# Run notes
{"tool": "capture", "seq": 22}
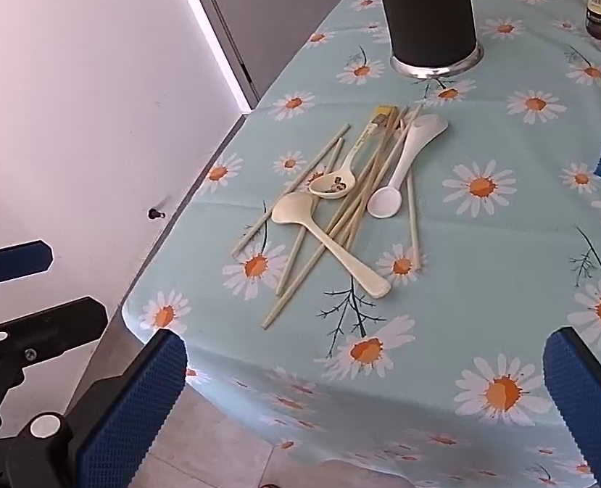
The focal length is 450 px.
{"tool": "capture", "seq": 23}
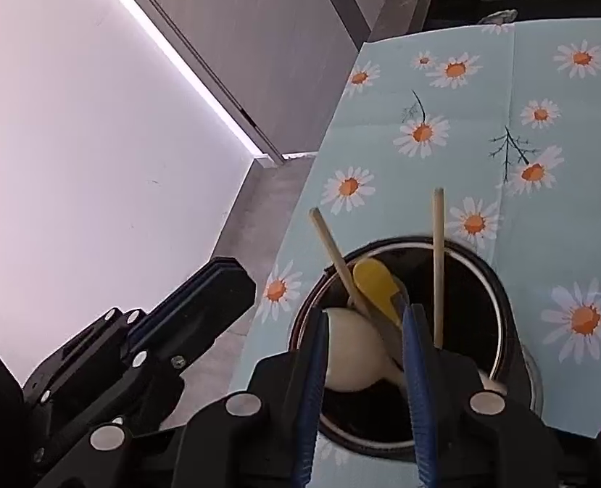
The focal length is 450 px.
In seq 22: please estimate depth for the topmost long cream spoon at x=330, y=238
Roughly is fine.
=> Looking through the camera, the topmost long cream spoon at x=330, y=238 is about 38 cm away.
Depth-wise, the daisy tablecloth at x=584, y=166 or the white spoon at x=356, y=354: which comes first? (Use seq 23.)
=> Of the white spoon at x=356, y=354 and the daisy tablecloth at x=584, y=166, the one nearer the lens is the white spoon.
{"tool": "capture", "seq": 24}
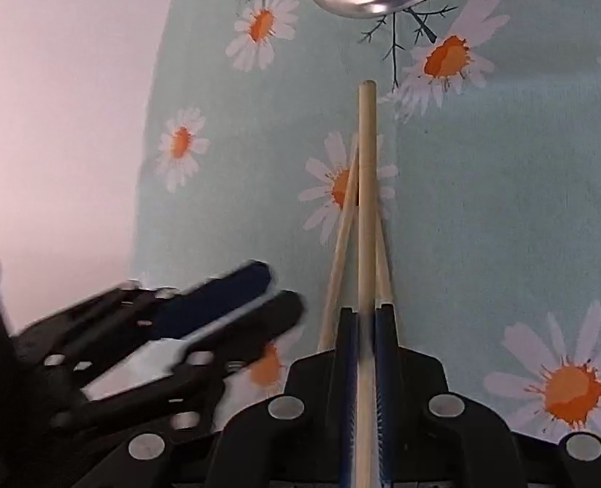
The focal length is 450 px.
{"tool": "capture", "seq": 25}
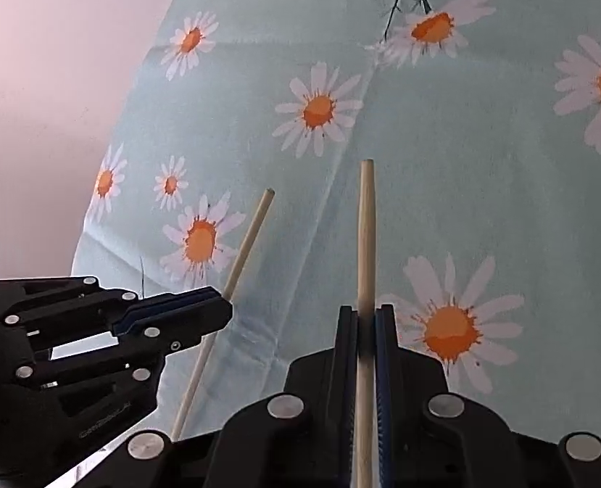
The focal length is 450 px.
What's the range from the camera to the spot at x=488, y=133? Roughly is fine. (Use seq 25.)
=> The spot at x=488, y=133 sits 18 cm from the camera.
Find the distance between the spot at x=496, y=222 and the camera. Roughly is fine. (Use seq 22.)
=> Looking through the camera, the spot at x=496, y=222 is about 33 cm away.
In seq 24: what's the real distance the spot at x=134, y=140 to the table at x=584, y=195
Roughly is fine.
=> The estimated distance from the table at x=584, y=195 to the spot at x=134, y=140 is 153 cm.
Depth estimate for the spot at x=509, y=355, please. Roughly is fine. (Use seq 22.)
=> From where the picture was taken, the spot at x=509, y=355 is about 27 cm away.
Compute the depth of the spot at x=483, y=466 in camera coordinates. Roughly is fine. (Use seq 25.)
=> The estimated depth of the spot at x=483, y=466 from the camera is 6 cm.
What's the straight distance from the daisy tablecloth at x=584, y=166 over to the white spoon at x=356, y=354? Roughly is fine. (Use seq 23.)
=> Going straight from the daisy tablecloth at x=584, y=166 to the white spoon at x=356, y=354 covers 29 cm.
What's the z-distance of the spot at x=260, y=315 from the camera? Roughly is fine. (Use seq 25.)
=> In camera coordinates, the spot at x=260, y=315 has a depth of 23 cm.
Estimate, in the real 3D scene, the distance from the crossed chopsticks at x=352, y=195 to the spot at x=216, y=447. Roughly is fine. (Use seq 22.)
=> The crossed chopsticks at x=352, y=195 and the spot at x=216, y=447 sit about 110 cm from each other.
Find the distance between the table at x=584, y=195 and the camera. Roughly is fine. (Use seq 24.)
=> From where the picture was taken, the table at x=584, y=195 is about 14 cm away.
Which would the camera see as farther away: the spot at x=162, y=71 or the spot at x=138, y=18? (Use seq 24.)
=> Checking the spot at x=162, y=71 against the spot at x=138, y=18, the farther from the camera turns out to be the spot at x=138, y=18.
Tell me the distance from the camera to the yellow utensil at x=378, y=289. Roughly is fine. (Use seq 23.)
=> The distance between the lens and the yellow utensil at x=378, y=289 is 22 cm.
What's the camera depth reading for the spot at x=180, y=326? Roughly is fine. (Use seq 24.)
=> From the look of it, the spot at x=180, y=326 is 19 cm from the camera.
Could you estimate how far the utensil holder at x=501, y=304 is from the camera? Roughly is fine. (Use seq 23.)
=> From where the picture was taken, the utensil holder at x=501, y=304 is about 17 cm away.
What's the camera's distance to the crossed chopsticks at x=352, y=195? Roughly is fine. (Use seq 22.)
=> The crossed chopsticks at x=352, y=195 lie at roughly 41 cm from the camera.
